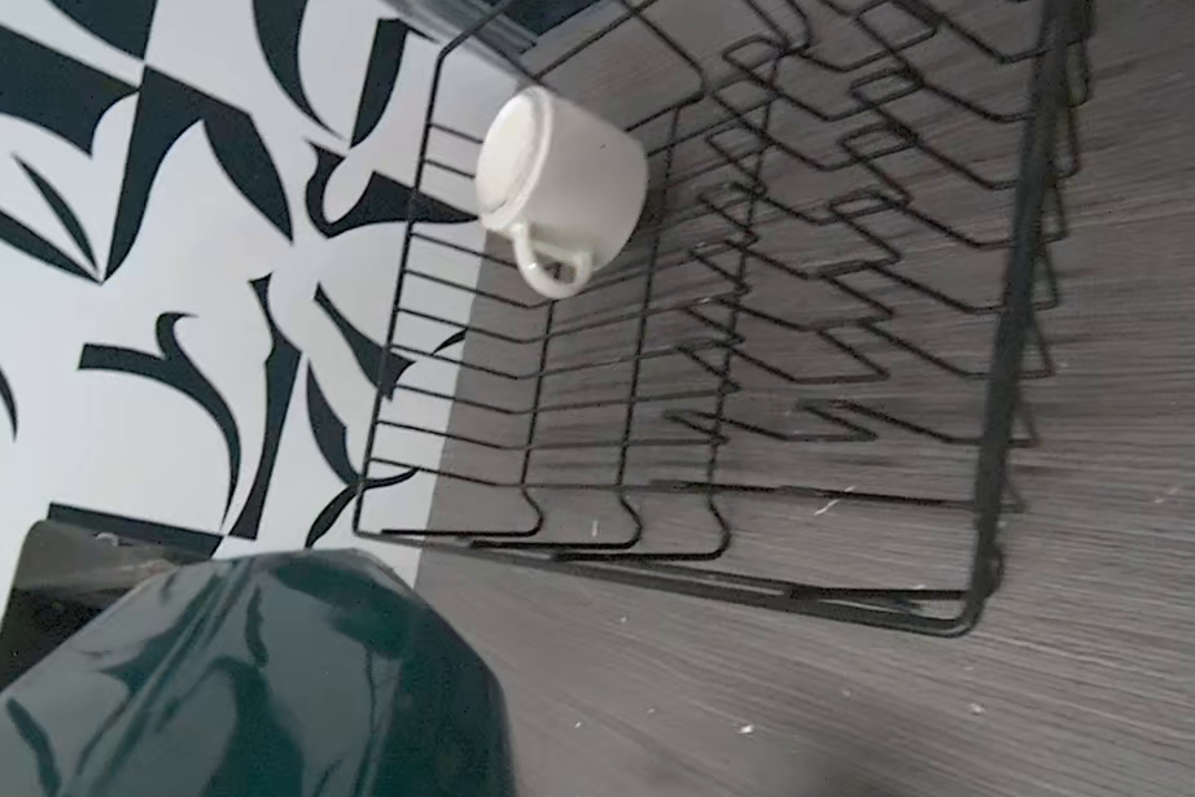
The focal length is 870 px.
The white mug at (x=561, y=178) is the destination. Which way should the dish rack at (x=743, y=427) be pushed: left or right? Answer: left
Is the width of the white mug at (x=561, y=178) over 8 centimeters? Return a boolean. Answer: true
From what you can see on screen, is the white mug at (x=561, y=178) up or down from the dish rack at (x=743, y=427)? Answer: up
